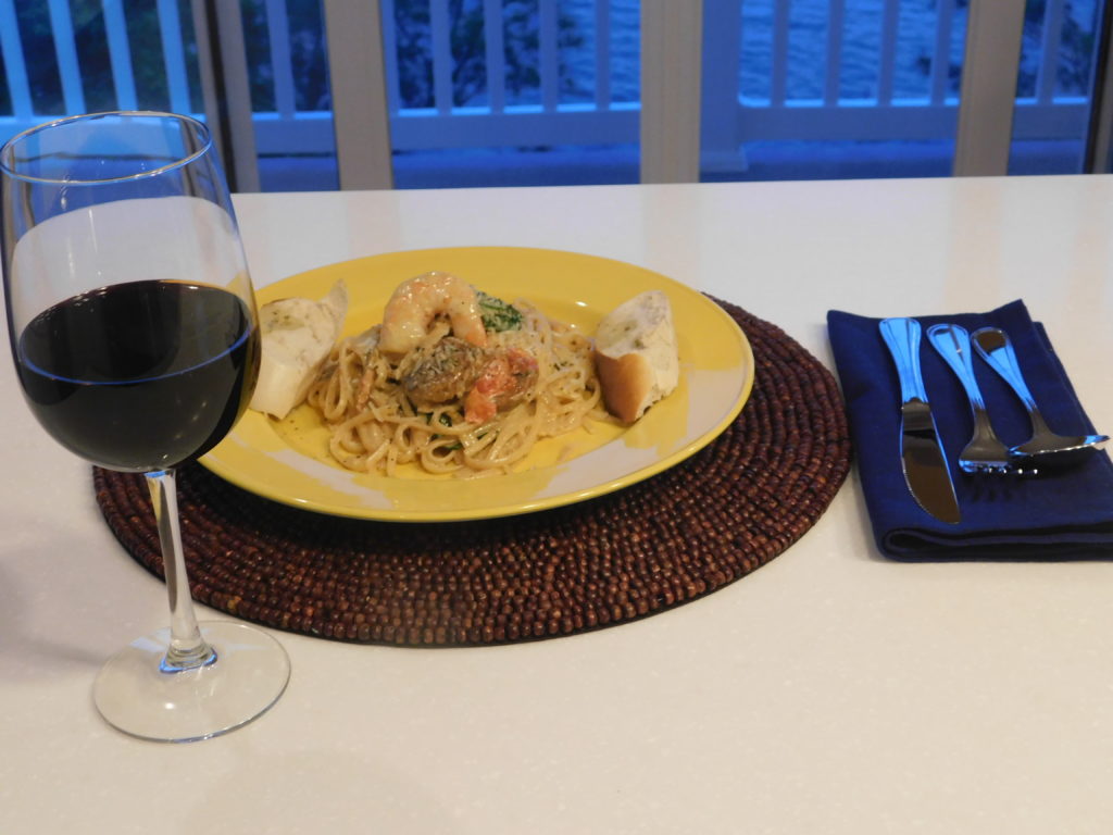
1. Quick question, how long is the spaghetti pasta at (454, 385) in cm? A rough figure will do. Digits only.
15
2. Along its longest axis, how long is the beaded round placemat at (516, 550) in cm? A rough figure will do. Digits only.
33
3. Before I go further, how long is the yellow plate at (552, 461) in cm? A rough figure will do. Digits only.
28
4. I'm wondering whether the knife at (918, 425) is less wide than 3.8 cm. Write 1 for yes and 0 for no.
1
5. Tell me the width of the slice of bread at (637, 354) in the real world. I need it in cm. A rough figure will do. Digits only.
4
